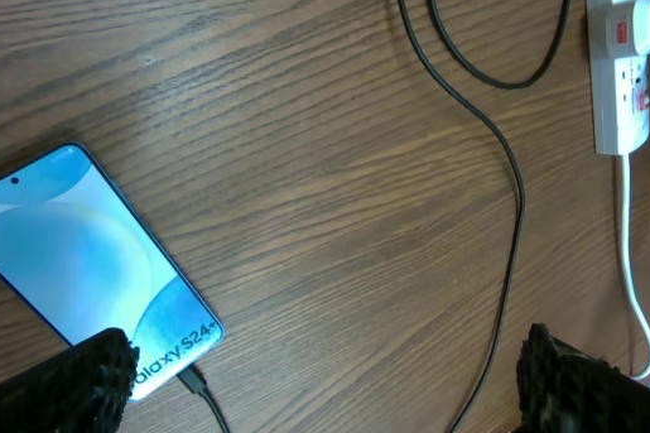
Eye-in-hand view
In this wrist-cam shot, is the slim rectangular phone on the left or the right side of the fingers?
left
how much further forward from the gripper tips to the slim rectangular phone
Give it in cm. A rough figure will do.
13 centimetres
